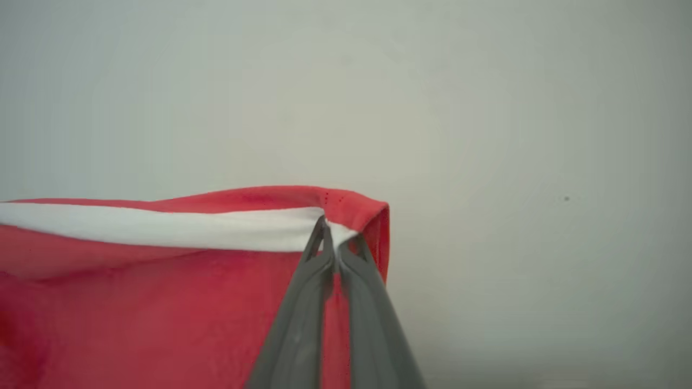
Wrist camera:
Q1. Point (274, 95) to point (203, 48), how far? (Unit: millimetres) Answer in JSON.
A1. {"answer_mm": 136}

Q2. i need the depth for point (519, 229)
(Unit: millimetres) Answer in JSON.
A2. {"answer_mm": 370}

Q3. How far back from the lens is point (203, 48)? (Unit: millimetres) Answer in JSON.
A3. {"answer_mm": 403}

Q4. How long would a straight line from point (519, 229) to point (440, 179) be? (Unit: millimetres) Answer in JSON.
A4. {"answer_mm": 136}

